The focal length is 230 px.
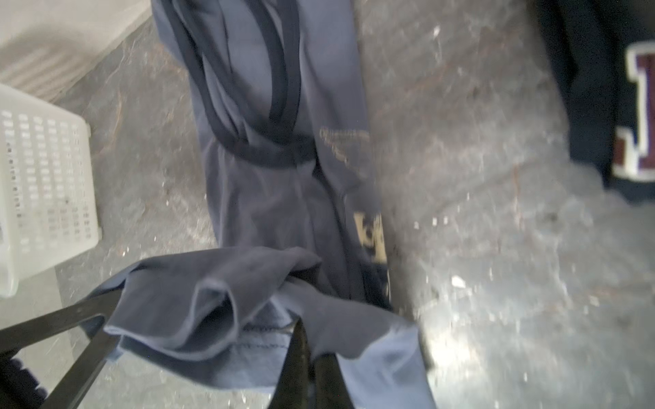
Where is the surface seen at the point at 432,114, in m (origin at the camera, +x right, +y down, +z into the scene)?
(0.091, -0.065, 0.175)

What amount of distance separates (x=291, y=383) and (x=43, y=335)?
6.28 inches

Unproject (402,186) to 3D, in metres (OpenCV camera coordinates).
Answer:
(0.072, -0.013, 0.188)

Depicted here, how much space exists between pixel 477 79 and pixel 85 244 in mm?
527

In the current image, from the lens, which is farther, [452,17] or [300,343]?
[452,17]

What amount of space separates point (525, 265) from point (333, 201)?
145 mm

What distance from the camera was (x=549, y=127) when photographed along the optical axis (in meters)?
0.15

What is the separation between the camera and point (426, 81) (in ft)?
0.57

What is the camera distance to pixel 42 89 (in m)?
0.38

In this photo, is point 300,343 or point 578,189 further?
point 578,189

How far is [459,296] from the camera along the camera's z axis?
17.9 centimetres

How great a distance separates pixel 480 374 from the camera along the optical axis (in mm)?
177

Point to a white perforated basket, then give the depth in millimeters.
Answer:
[46, 177], 308 millimeters

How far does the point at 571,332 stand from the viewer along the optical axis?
0.505 ft

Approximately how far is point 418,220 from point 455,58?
0.12m

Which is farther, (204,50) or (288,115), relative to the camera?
(204,50)

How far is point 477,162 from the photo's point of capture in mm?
166

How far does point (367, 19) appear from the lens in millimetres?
187
